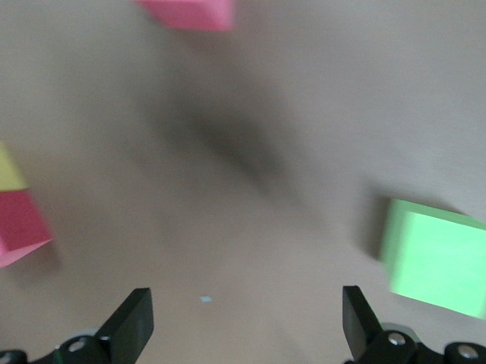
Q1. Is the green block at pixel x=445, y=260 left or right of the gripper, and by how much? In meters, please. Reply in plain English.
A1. The lateral move that lines the hand up with the green block at pixel x=445, y=260 is 0.129 m right.

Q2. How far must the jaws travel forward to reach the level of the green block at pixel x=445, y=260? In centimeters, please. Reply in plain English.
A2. Projected onto the approach axis, the distance from the fingertips to the green block at pixel x=445, y=260 comes to 5.0 cm.

